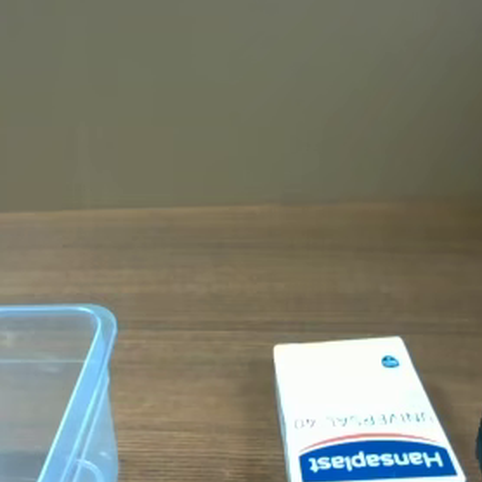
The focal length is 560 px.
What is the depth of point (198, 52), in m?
0.566
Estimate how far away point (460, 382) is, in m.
0.364
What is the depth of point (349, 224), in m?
0.581
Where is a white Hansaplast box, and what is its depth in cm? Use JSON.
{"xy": [370, 453], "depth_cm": 27.3}
